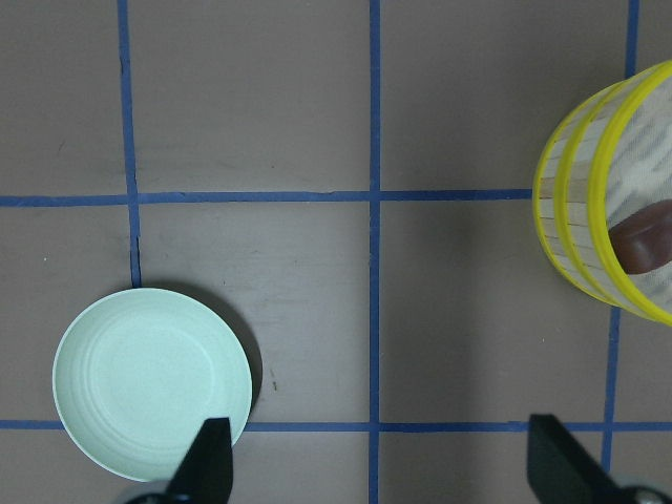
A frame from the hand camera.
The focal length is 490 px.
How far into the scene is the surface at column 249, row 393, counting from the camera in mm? Around 480 mm.
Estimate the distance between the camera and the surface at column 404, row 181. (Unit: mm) Around 480 mm.
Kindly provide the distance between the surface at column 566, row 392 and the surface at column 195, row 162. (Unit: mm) Around 443 mm.
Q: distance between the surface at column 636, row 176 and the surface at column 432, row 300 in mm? Around 209 mm.
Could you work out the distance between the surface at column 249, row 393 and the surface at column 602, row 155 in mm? Around 373 mm.
